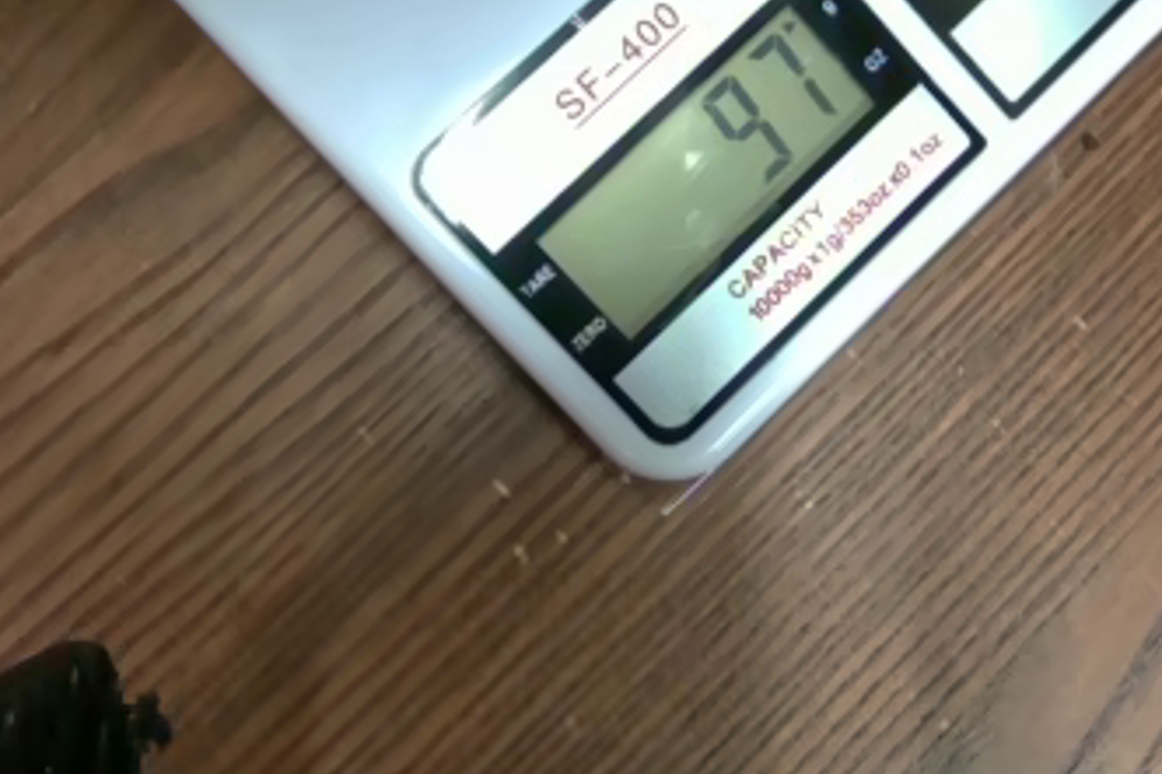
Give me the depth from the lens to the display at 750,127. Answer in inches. Approximately 6.6 in.
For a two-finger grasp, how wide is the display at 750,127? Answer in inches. Approximately 0.8 in.
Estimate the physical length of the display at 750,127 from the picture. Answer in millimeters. Approximately 50 mm.
